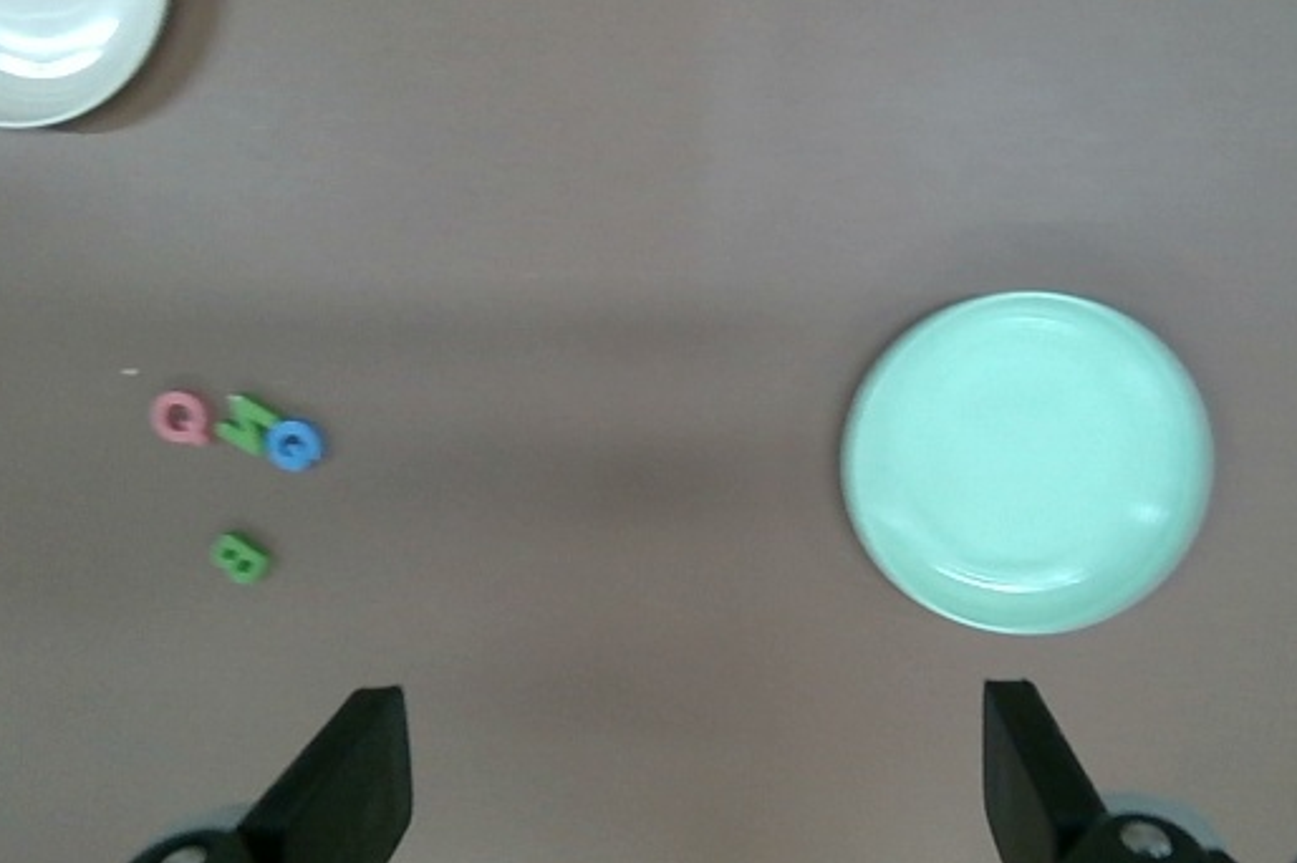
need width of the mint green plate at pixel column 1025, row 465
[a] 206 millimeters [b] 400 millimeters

a

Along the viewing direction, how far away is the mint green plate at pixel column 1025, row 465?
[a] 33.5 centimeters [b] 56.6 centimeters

b

